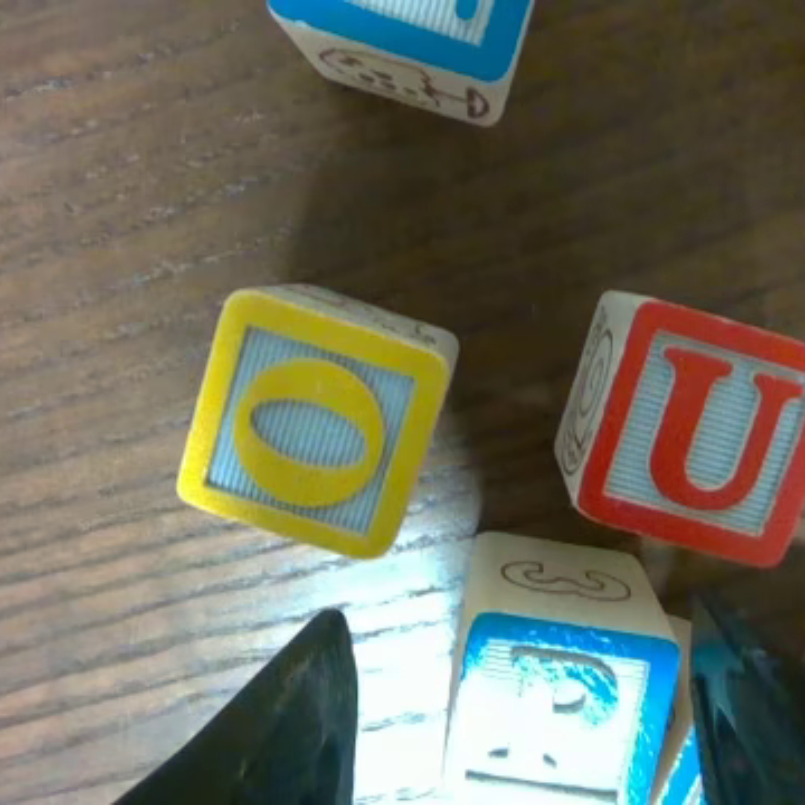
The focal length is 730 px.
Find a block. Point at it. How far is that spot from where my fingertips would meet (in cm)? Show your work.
Where the fingertips would meet: pixel (499, 666), depth: about 9.5 cm
Block: pixel (332, 370), depth: about 9.2 cm
Ahead = object depth - fingertip depth = 9.2 - 9.5 = -0.3 cm
Right of the fingertips: about -2.1 cm
Down from the fingertips: about -3.9 cm
Straight-line distance = sqrt(ahead^2 + right^2 + down^2) = sqrt((-0.3)^2 + (-2.1)^2 + (-3.9)^2) = 4.4 cm
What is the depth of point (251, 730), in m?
0.066
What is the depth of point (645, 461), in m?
0.095
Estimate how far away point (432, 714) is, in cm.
13.4
